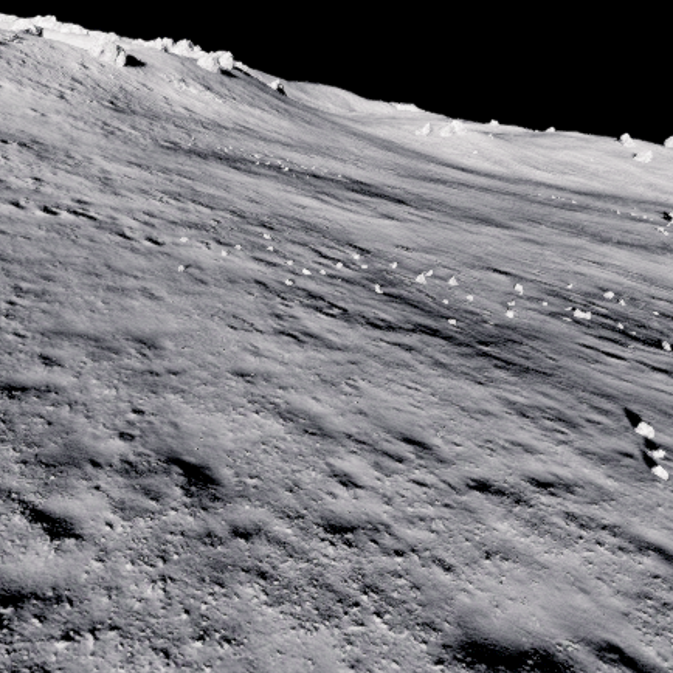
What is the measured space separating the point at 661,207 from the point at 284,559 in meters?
90.3

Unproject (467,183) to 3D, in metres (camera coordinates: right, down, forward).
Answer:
(13.22, -15.68, 54.23)

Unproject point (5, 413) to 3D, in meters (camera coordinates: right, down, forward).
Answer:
(-5.16, 1.19, 7.15)

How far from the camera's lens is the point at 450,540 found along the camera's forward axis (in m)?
7.19

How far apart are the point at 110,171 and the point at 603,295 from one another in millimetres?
23342

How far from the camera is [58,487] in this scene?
612 centimetres

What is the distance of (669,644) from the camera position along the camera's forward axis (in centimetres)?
653

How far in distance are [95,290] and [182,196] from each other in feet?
38.7

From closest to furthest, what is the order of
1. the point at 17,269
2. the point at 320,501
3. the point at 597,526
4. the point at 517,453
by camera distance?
1. the point at 320,501
2. the point at 597,526
3. the point at 517,453
4. the point at 17,269

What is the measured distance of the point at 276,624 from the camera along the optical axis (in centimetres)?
527

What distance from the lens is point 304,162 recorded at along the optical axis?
4322cm

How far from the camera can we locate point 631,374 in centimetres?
1494

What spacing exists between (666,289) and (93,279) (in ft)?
91.7

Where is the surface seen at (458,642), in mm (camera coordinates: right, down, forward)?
(1375, 3535, 5712)

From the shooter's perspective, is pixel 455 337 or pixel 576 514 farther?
pixel 455 337

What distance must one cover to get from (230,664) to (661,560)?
6.75 meters

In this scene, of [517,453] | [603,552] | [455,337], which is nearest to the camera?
[603,552]

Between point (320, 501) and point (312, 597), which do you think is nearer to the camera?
point (312, 597)

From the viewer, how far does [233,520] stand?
253 inches

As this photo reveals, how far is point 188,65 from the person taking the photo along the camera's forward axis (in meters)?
67.8

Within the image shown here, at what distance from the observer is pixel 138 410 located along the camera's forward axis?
8.06 m

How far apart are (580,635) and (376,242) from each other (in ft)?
60.1

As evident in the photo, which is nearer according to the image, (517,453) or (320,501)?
(320,501)
